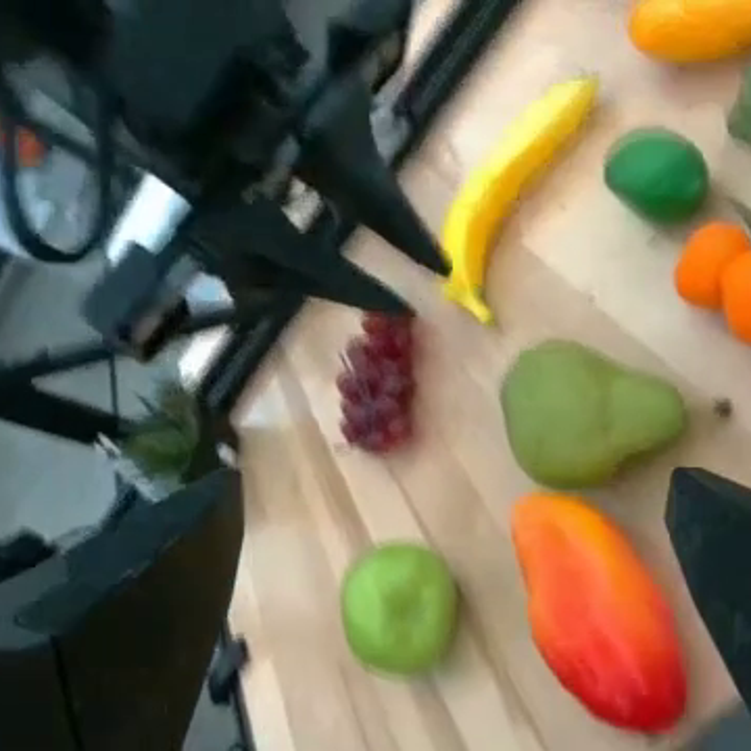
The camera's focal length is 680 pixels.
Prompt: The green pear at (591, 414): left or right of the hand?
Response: right

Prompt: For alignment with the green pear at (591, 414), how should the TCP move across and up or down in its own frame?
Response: right by 9.5 cm, then down by 8.4 cm

